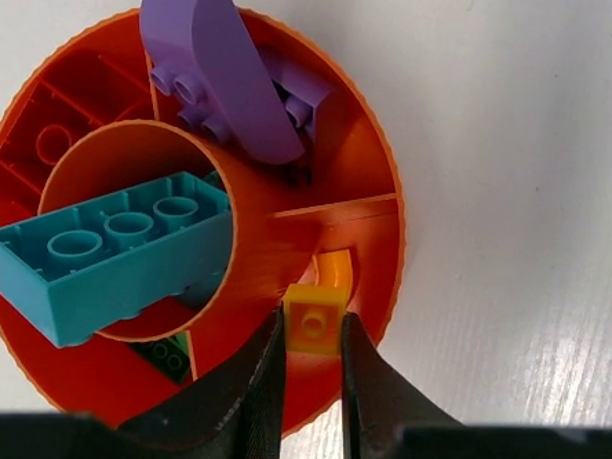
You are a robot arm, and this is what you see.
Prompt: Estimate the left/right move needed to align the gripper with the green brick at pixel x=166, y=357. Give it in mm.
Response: 67 millimetres to the left

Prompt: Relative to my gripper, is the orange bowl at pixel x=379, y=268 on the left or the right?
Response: right

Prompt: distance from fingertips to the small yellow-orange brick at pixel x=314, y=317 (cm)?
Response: 0.5 centimetres

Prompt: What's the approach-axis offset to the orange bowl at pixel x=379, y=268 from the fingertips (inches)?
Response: 1.4 inches

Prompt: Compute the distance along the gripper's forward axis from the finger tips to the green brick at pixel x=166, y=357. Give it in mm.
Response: 31 millimetres

